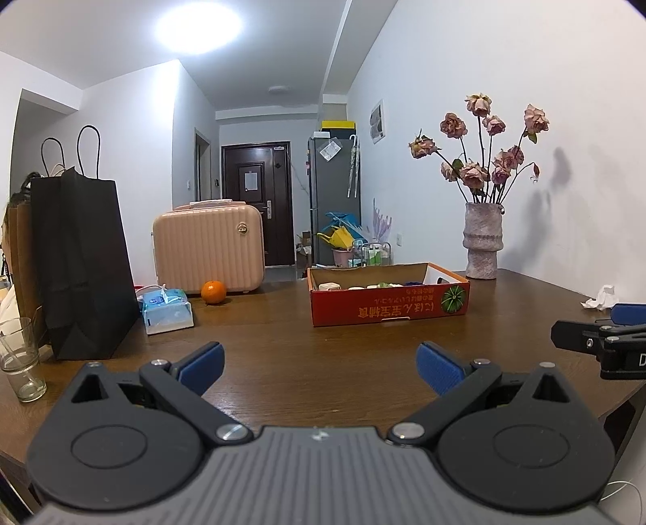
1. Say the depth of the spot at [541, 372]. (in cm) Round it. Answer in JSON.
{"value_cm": 7}
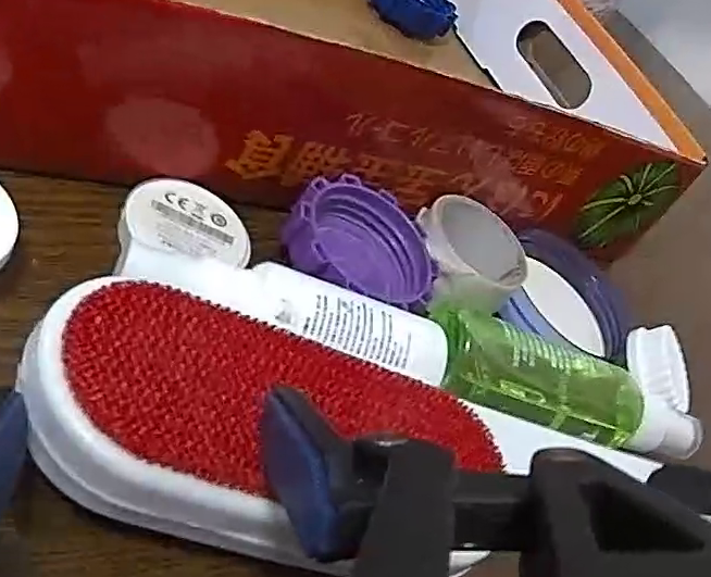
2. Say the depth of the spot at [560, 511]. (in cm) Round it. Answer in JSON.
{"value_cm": 9}
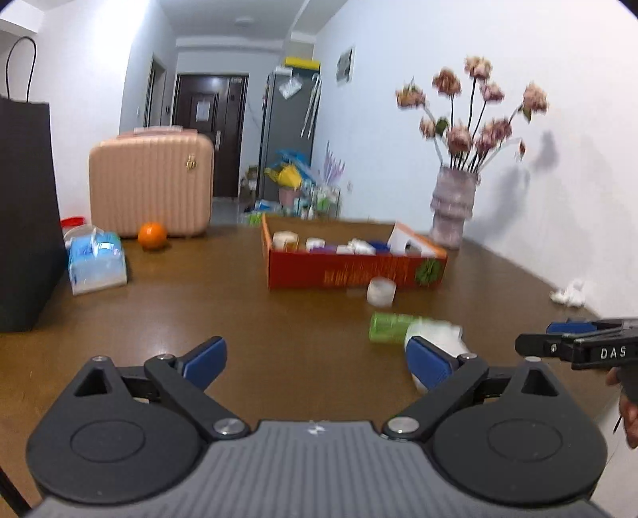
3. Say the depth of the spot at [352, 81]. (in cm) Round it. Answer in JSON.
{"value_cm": 199}
